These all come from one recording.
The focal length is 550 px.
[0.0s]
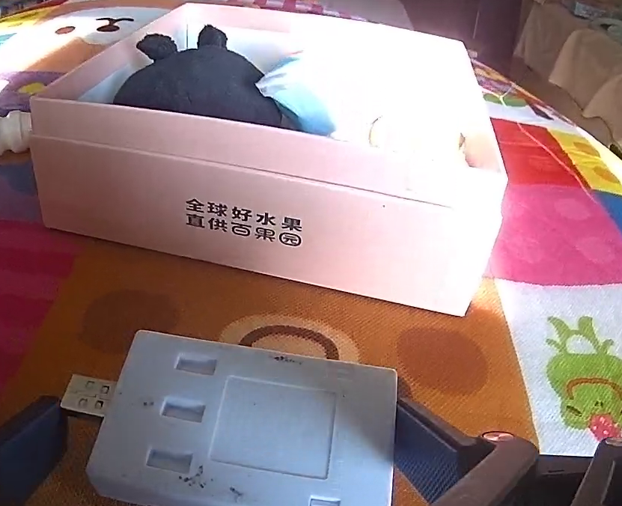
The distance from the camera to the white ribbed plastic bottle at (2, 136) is 29 cm.
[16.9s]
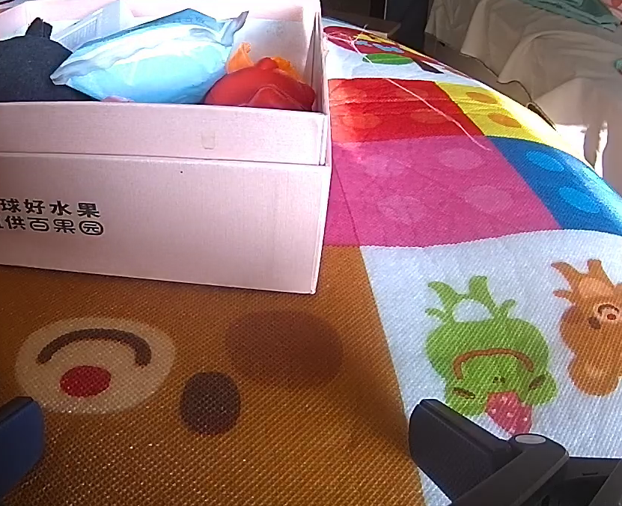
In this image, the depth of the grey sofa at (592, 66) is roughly 93 cm.
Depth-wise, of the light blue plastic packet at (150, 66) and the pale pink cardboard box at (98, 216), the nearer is the pale pink cardboard box.
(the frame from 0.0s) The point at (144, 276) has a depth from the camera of 23 cm.
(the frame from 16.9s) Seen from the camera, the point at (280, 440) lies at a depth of 15 cm.
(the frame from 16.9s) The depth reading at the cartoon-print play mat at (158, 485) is 13 cm.
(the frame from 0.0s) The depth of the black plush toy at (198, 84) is 26 cm.
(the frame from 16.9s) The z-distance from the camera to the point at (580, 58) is 97 cm.
